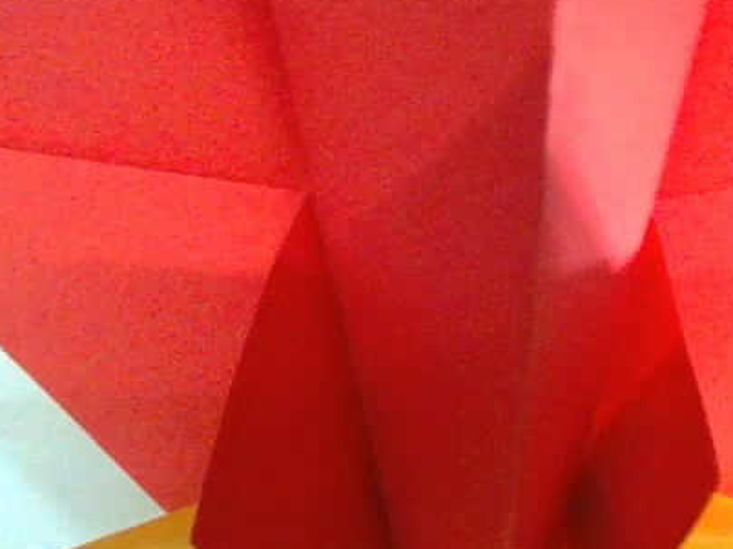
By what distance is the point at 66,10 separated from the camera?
0.077 meters

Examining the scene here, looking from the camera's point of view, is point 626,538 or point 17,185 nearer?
point 626,538

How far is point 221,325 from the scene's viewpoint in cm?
9.2

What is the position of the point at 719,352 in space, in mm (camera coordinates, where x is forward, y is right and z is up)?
(86, 44, -10)

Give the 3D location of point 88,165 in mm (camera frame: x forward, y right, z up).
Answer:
(89, -33, 13)

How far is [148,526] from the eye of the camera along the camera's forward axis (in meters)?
0.079

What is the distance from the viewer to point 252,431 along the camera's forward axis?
0.221ft

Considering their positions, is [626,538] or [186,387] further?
[186,387]

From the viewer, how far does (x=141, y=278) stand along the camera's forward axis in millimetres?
91

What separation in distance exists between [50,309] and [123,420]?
16mm

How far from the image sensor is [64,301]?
0.093 meters

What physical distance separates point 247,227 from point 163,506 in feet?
0.124

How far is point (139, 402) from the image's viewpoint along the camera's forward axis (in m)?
0.094

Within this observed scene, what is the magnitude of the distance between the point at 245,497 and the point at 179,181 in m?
0.041

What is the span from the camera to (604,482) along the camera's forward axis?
2.83 inches
